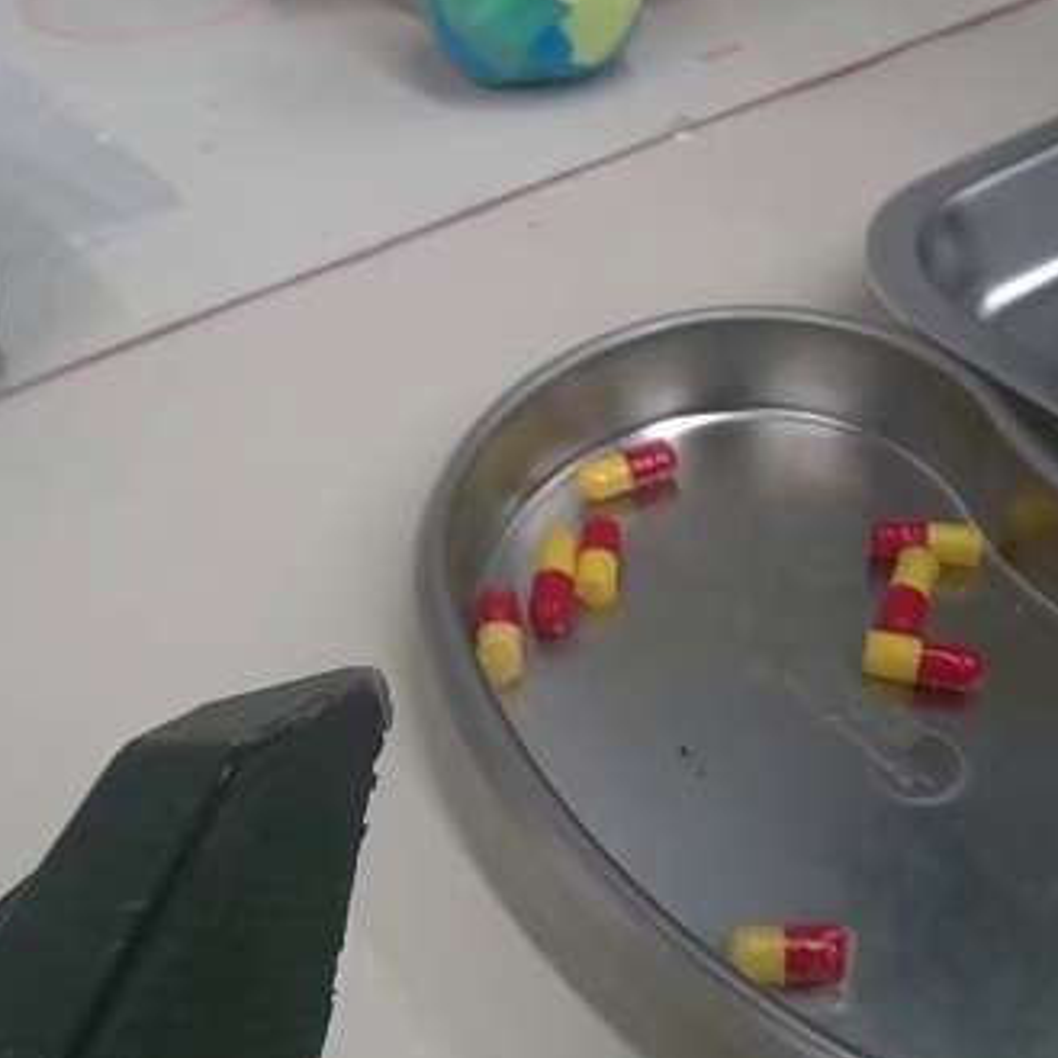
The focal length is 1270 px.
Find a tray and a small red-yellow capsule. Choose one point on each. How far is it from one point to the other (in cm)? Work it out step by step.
Tray: at (1046, 850), depth ≈ 18.9 cm
Small red-yellow capsule: at (947, 670), depth ≈ 21.0 cm
Offset across the image ≈ 2.8 cm
Depth offset = 21.0 − 18.9 = 2.1 cm
Straight-line distance = √(offset across the image² + depth offset²) = √(2.8² + 2.1²) = 3.5 cm
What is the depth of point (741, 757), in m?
0.204
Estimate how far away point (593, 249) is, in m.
0.306
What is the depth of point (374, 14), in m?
0.412
